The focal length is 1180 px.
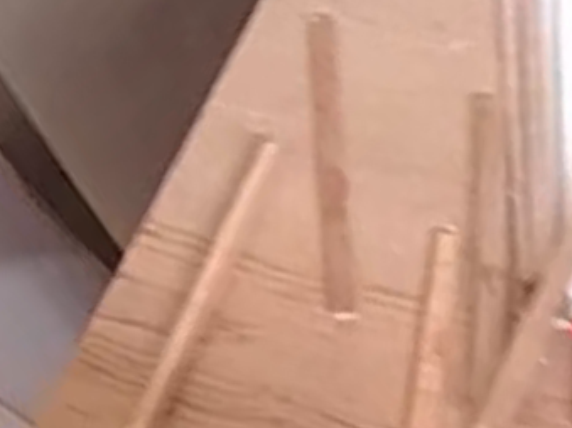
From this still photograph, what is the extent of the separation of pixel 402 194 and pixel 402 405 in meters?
0.22

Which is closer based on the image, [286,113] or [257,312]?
[257,312]

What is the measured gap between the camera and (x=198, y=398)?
913 mm

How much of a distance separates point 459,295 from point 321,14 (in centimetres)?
38.7

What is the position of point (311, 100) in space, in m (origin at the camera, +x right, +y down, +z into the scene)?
(0.024, -0.107, 1.120)

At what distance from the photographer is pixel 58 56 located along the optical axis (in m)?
2.01

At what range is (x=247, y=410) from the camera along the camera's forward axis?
35.74 inches

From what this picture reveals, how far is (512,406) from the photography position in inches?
34.72

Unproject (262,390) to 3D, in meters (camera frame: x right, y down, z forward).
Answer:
(-0.018, 0.138, 0.922)

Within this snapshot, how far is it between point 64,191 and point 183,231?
99.1 cm

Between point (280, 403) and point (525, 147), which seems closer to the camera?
point (280, 403)

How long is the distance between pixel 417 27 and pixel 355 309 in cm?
36.6

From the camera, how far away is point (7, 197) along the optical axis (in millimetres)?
1947

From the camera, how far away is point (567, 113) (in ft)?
3.53

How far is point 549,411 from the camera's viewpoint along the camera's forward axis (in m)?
0.88

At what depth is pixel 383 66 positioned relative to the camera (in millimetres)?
1164

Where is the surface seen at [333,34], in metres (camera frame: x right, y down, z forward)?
(0.048, -0.180, 1.195)

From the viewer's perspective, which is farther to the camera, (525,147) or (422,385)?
(525,147)

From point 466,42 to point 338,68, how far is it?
0.14 m

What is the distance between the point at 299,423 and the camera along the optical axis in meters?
0.90

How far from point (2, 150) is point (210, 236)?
1014mm
